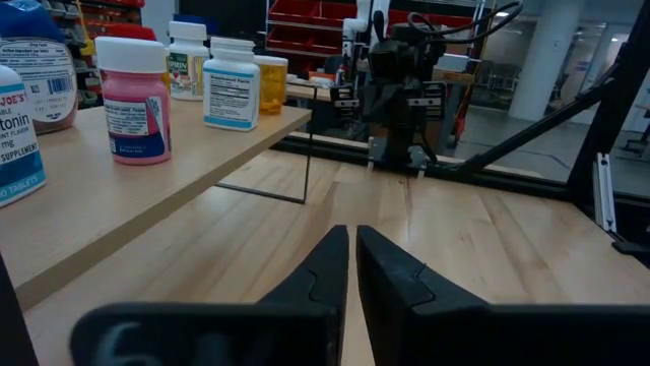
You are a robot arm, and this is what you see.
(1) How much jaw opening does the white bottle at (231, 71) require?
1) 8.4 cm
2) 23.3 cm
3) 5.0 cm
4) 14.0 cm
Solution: 3) 5.0 cm
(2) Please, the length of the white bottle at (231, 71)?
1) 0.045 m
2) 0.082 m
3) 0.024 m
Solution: 2) 0.082 m
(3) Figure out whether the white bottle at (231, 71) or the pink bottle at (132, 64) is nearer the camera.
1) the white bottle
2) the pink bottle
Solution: 2) the pink bottle
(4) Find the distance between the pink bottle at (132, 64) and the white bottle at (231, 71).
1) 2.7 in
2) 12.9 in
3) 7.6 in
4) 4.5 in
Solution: 4) 4.5 in
